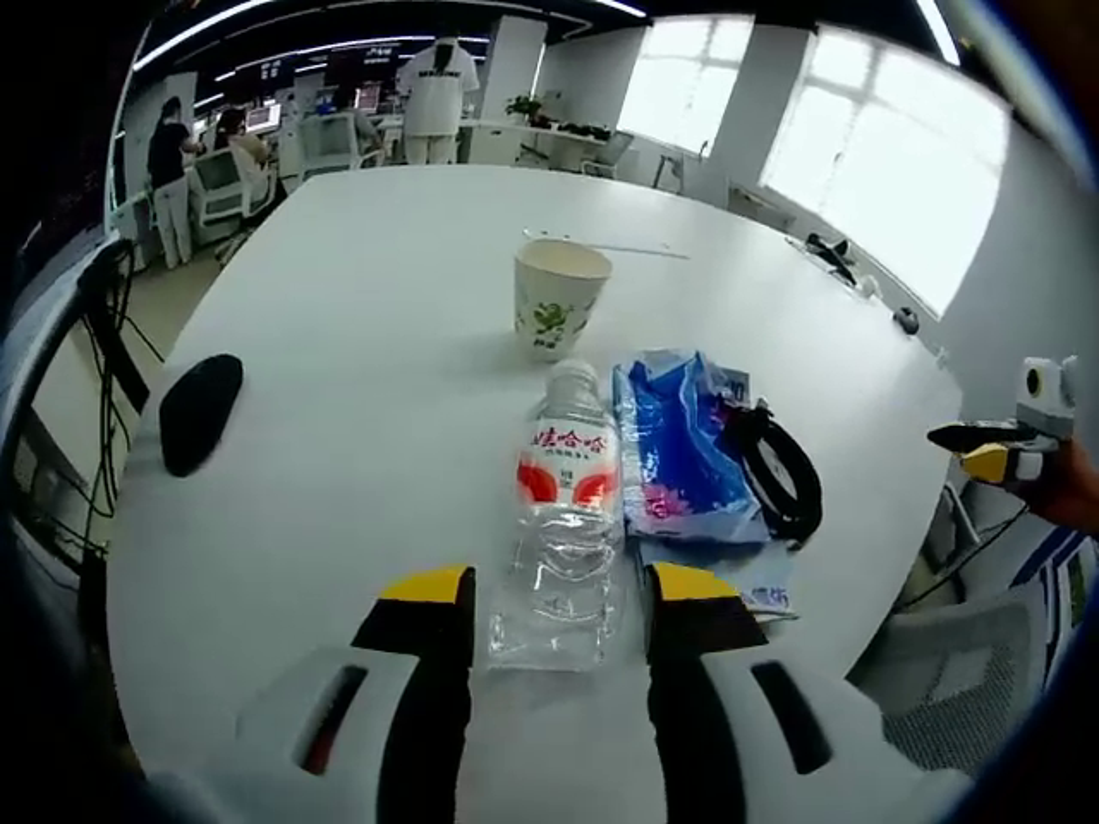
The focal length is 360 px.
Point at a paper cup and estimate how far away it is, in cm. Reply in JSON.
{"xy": [560, 297], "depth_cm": 24.1}
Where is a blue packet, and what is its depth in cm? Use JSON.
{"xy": [679, 450], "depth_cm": 21.0}
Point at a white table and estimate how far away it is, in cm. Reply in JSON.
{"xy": [378, 327], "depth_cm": 27.6}
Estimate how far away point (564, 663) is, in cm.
14.0
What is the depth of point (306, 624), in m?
0.121
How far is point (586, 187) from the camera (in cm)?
79.6
